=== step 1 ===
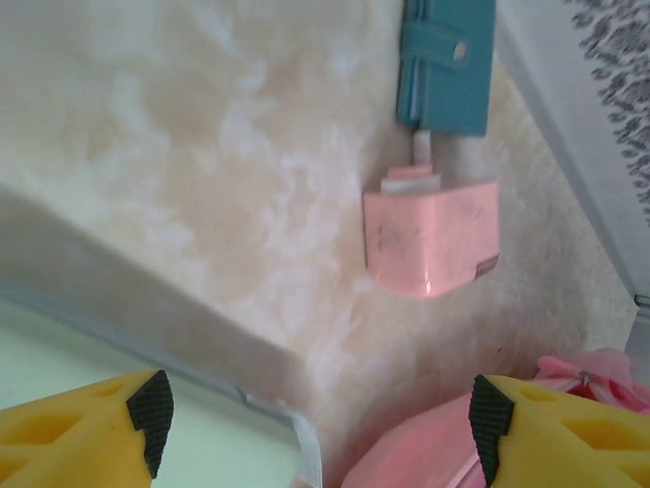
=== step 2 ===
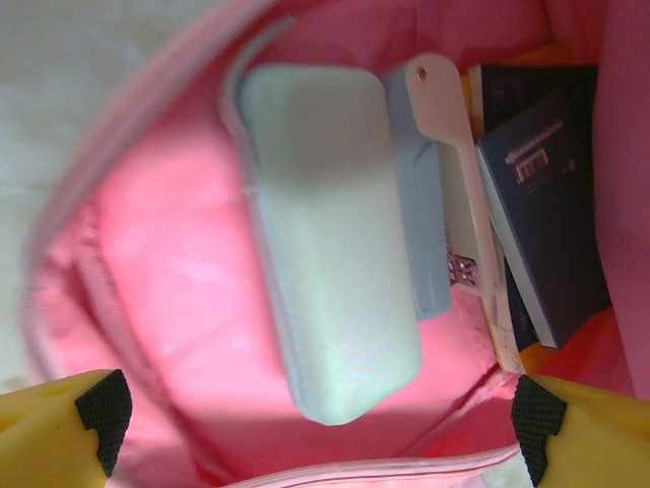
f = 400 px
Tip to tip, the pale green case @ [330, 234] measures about 7 in.
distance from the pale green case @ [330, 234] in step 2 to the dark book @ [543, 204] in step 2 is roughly 6 in
